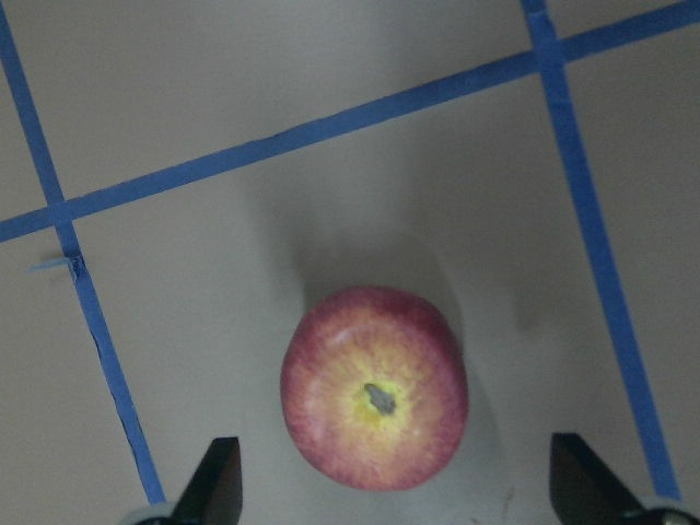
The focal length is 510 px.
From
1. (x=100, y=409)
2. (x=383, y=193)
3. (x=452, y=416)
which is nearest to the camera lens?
(x=452, y=416)

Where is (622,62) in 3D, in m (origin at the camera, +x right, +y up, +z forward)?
(0.102, 0.076, 0.192)

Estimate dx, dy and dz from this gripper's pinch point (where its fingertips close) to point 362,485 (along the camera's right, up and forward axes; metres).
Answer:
(-0.009, -0.028, 0.034)

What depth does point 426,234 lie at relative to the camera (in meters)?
0.21

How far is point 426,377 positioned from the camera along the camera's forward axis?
0.18 m

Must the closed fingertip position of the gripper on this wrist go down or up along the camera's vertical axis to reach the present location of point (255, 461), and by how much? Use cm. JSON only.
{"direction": "down", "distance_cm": 3.3}

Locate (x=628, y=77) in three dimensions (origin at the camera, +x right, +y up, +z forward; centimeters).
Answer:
(10.4, 7.0, 19.2)

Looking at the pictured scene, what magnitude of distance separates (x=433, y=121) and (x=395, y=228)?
45 mm

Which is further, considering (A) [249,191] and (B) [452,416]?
(A) [249,191]

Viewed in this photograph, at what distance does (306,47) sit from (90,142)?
10.4 cm

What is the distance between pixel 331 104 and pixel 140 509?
0.680 feet

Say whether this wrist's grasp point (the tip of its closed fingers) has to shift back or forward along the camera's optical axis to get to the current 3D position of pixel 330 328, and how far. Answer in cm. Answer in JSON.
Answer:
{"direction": "forward", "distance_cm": 3.0}

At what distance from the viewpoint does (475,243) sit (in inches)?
8.16

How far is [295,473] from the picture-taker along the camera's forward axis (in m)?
0.23

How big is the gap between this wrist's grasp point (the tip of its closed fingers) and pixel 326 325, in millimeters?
52

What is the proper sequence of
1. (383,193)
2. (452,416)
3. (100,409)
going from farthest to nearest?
(100,409) → (383,193) → (452,416)

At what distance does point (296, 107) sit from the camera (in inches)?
8.24

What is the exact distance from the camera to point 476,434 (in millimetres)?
218

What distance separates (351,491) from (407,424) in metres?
0.06

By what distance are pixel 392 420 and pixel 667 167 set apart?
14.3cm

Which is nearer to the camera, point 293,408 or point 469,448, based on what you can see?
point 293,408

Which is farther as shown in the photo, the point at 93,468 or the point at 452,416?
the point at 93,468

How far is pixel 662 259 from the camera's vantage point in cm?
20.0

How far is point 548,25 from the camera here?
0.19 meters

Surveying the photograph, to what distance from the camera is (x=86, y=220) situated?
227 mm

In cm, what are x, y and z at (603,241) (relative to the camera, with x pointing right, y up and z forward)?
(9.9, 0.8, 20.1)

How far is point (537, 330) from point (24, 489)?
10.17 inches
